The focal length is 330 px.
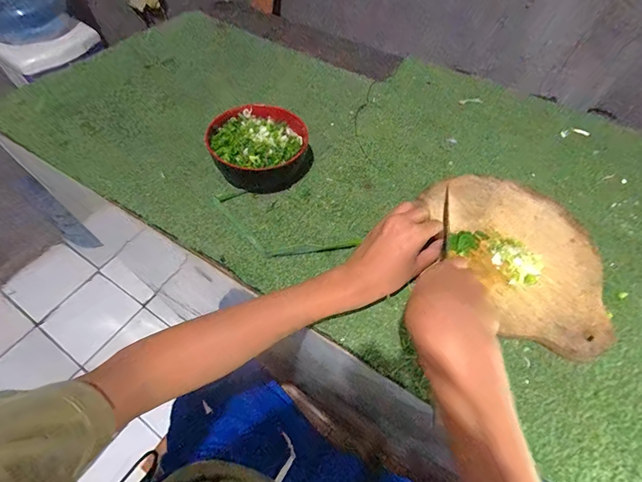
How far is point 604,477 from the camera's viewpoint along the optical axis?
0.31 meters

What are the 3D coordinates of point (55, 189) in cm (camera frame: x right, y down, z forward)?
(-67.7, -13.1, 84.2)

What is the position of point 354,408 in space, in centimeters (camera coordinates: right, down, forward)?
(6.2, 31.0, 61.2)

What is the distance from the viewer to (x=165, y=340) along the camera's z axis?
32.1 cm

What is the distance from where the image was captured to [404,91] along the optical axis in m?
0.63

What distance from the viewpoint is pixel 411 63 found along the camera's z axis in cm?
68.8

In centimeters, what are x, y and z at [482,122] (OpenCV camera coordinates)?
(28.4, -20.7, 58.0)

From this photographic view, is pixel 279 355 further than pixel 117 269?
No

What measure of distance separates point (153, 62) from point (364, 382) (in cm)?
72.2

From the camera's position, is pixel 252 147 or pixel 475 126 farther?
pixel 475 126

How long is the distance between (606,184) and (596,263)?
0.18 meters

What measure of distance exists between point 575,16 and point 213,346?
1.41 meters

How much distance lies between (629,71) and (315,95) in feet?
3.53

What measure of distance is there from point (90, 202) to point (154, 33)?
598 mm

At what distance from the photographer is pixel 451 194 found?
46.3 centimetres

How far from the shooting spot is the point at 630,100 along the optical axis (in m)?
1.04

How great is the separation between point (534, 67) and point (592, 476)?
4.212 feet

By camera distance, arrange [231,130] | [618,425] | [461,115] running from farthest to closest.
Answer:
[461,115] → [231,130] → [618,425]

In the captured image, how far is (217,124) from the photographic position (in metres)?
0.48

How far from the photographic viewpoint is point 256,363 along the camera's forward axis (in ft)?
2.09

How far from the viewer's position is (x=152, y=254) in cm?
151.3

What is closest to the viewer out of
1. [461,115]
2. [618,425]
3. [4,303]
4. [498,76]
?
[618,425]
